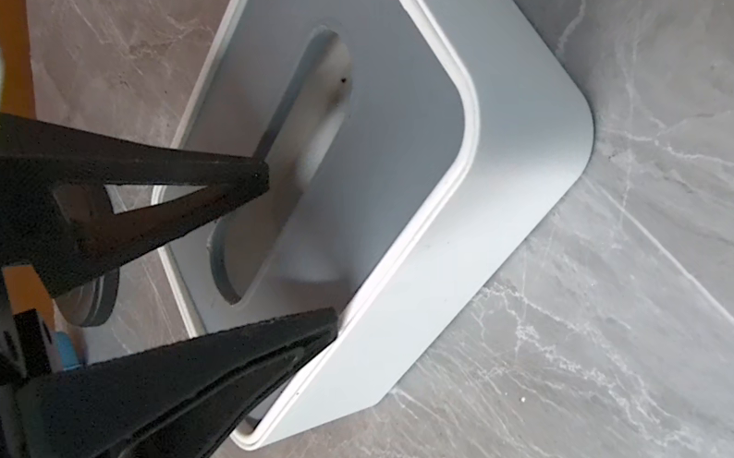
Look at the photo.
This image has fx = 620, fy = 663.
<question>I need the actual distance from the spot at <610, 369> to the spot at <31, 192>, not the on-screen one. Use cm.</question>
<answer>approximately 18 centimeters</answer>
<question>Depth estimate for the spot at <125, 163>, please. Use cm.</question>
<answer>approximately 21 centimeters</answer>
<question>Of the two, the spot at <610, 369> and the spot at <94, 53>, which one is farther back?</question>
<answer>the spot at <94, 53></answer>
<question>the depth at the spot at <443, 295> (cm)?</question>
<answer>approximately 22 centimeters</answer>
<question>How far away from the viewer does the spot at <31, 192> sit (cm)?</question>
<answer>approximately 20 centimeters</answer>
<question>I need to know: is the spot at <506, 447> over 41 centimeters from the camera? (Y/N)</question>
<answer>N</answer>
